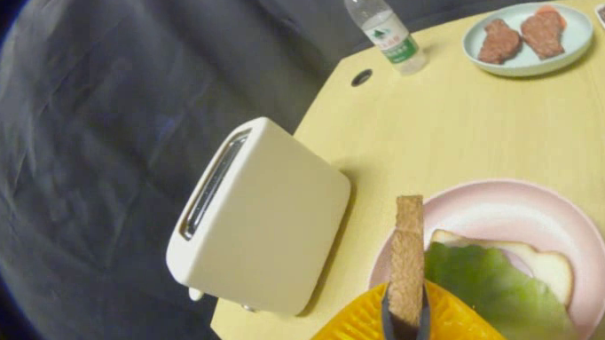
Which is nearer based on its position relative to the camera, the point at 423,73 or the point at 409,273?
the point at 409,273

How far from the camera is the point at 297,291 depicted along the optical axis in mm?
312

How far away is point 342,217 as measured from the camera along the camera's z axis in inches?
14.54

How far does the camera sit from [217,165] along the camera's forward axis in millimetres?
342

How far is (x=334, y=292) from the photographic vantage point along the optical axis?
0.301 m

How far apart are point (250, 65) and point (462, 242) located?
0.783 m

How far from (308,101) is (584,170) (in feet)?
2.609

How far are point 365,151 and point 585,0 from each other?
1.682 feet

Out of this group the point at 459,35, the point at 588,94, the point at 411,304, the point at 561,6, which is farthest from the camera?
the point at 459,35

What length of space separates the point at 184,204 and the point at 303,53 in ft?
1.986

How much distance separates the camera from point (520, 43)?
28.6cm

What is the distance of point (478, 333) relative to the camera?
0.245 ft

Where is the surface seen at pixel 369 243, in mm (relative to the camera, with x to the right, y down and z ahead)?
(71, 94, 309)

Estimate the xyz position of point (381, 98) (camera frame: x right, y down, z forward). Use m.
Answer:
(0.133, -0.145, 0.488)

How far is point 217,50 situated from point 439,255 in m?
0.807

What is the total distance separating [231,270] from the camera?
0.908 ft

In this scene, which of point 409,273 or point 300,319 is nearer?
point 409,273

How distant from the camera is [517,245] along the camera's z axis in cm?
16.5

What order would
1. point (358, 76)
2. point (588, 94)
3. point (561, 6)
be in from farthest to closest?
point (358, 76) → point (561, 6) → point (588, 94)

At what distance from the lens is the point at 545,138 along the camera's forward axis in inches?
8.38

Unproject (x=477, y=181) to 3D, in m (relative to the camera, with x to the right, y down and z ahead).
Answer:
(0.152, 0.012, 0.221)

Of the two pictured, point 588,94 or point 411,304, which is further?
point 588,94

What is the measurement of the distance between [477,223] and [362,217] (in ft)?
0.495
